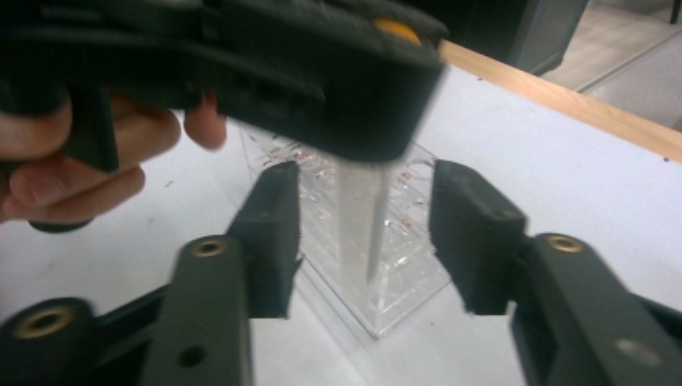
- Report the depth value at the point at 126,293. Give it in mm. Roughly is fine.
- The point at 126,293 sits about 221 millimeters away.
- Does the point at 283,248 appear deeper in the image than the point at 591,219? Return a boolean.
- false
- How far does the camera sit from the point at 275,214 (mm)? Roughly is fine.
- Roughly 95 millimeters from the viewpoint.
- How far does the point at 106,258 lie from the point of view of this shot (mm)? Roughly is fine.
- Somewhere near 240 millimeters.
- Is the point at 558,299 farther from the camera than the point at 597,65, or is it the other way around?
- It would be the point at 597,65.
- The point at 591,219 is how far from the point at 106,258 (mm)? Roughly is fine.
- Straight line: 355 millimeters.
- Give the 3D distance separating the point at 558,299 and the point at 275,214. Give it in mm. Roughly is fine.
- They're about 68 millimeters apart.
